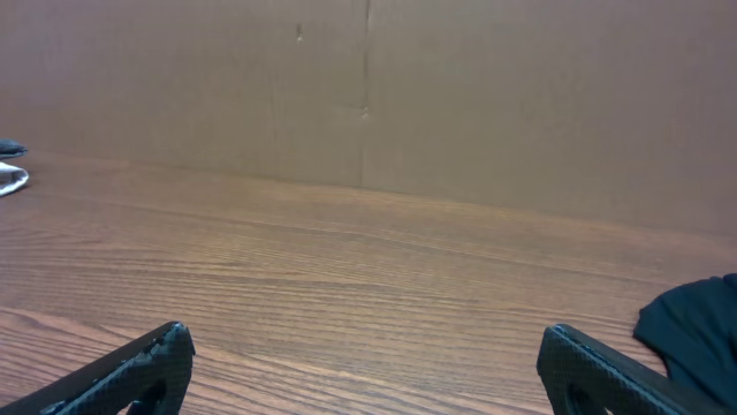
Question: Checking: how far is the spot at (480, 297) from my camera right now, in millimeters? A rough figure will do.
Answer: Approx. 403 millimetres.

Question: is the spot at (261, 44) closer than 290 millimetres to the camera
Reply YES or NO.
Answer: NO.

Question: How far is the spot at (280, 140) from me, looking through this camera, in millimeters? A rough figure will do.
Answer: Approx. 624 millimetres.

Question: Say the depth of the spot at (245, 347). [millimeters] A rough figure will do.
Answer: Approx. 322 millimetres.

Question: Give me the depth of the spot at (647, 61). [millimeters] A rough figure will do.
Answer: Approx. 485 millimetres.

Question: Work out how far the spot at (286, 244) is from the camera's viewpoint. [millimeters] A rough figure will do.
Answer: Approx. 472 millimetres.

